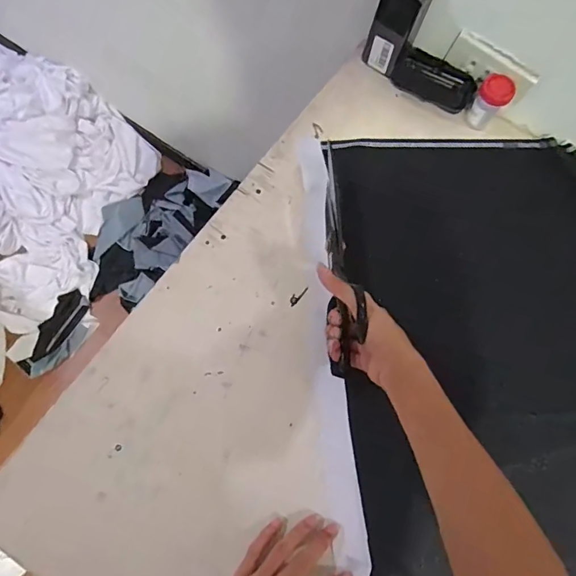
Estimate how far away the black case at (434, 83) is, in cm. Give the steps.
Endpoints: (396, 63), (472, 99)
Actual size: about 12.3 cm
Size in pixels = sqrt((472 - 396)^2 + (99 - 63)^2) = 84 px
Focal length: about 450 px
Depth = focal length * actual size / size in pixels = 450 * 12.3 / 84 = 65.9 cm
